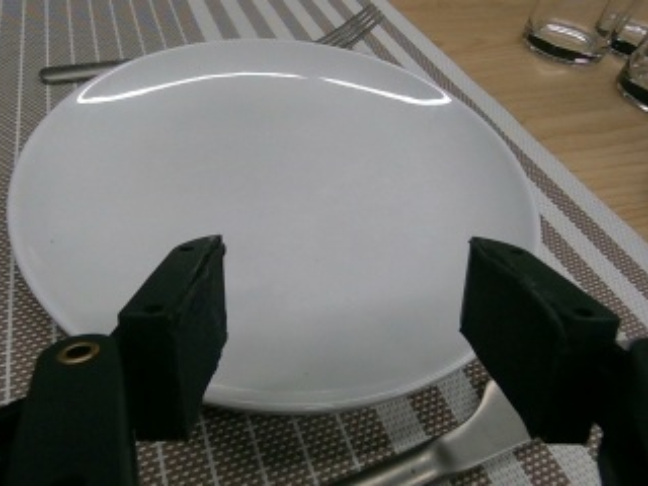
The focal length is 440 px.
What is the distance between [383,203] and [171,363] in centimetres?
13.5

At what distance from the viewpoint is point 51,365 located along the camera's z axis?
0.194ft

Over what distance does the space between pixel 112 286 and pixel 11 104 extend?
131mm

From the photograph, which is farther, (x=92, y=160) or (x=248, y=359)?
(x=92, y=160)

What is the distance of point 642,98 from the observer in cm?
28.3

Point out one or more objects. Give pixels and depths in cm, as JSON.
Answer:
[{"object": "glossy white plate", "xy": [278, 191], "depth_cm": 18.4}]

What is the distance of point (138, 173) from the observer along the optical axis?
178 mm

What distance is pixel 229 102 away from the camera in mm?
216

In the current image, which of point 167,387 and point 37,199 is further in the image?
point 37,199

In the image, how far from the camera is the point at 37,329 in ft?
0.45

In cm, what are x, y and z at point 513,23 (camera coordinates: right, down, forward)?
(14.7, -17.1, 34.8)

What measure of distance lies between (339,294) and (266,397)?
5.1cm

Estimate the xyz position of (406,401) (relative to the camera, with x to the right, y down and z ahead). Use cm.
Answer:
(2.6, 5.0, 13.9)

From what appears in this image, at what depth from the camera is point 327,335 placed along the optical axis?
0.14m

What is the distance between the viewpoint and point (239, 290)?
0.15m

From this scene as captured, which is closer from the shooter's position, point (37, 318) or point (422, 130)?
point (37, 318)

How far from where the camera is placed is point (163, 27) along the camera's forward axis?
0.889ft

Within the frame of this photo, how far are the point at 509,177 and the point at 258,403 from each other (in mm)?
144
